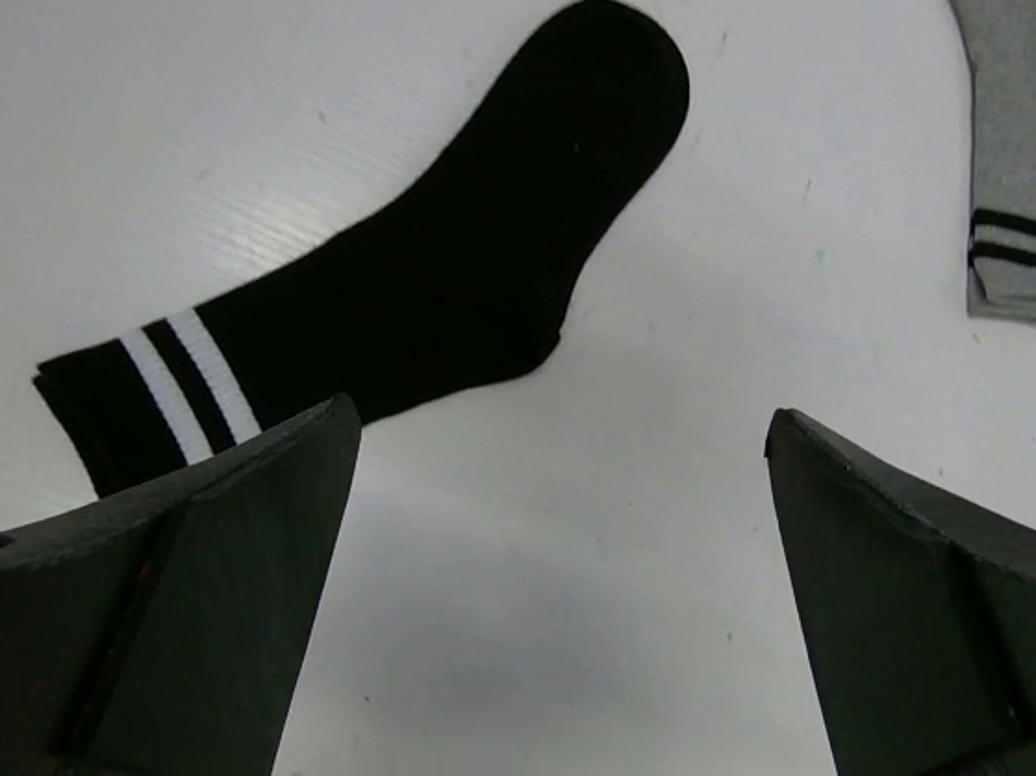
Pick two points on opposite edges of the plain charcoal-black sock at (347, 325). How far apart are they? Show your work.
True span ≈ 29.7 cm
Opposite edges: (101, 493), (688, 94)
Apparent span = sqrt((688 - 101)^2 + (493 - 94)^2) = 710 px
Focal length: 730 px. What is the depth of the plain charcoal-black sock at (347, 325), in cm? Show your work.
Distance from the camera = focal length * true span / apparent span = 730 * 29.7 / 710 = 30.5 cm
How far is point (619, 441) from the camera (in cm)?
32.8
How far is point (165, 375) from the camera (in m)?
0.272
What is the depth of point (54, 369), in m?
0.262
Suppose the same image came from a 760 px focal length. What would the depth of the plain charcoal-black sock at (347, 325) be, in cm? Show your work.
Distance from the camera = focal length * true span / apparent span = 760 * 29.7 / 710 = 31.8 cm
